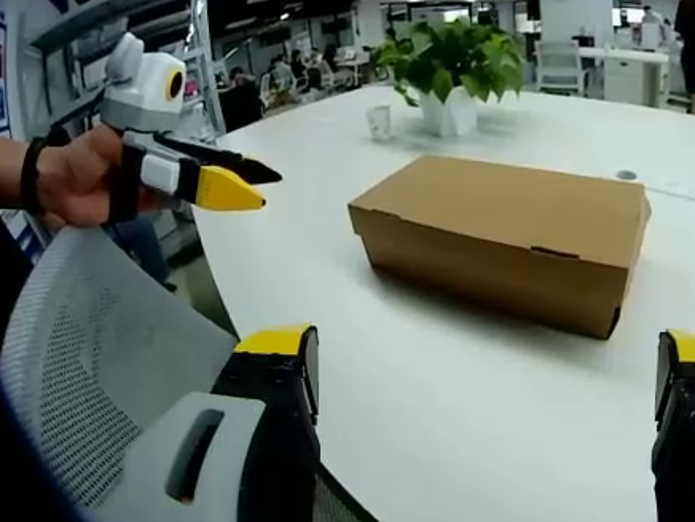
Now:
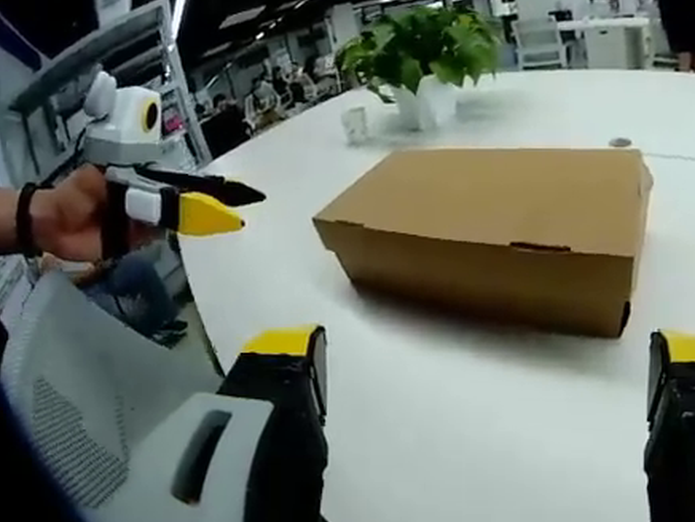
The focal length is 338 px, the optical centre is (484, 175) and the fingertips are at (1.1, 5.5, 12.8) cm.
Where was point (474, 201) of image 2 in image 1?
[497, 209]
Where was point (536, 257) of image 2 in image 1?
[548, 261]
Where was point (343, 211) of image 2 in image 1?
[378, 201]
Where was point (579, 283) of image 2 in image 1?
[581, 287]
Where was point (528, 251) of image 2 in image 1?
[543, 254]
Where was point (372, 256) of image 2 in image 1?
[396, 244]
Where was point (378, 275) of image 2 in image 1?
[400, 262]
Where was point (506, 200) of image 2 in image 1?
[525, 211]
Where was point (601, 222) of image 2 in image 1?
[602, 238]
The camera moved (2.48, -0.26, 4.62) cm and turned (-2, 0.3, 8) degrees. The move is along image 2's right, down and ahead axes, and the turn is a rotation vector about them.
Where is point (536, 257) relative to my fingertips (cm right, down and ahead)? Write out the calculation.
Same point in image 1: (548, 261)
Lens distortion: too large to triangulate
Estimated depth ≈ 21.3 cm
Right of the camera ≈ 3.4 cm
Down from the camera ≈ 5.3 cm
Offset = (right, down, depth) − fingertips = (3.4, 5.3, 21.3) − (1.1, 5.5, 12.8) = (2.3, -0.2, 8.5) cm
Between the fingers? no
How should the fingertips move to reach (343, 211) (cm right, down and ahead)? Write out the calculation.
Same point in image 1: (378, 201)
Lens distortion: too large to triangulate
Estimated depth ≈ 31.0 cm
Right of the camera ≈ -13.8 cm
Down from the camera ≈ 3.5 cm
Offset = (right, down, depth) − fingertips = (-13.8, 3.5, 31.0) − (1.1, 5.5, 12.8) = (-14.9, -2.0, 18.2) cm
Between the fingers? no
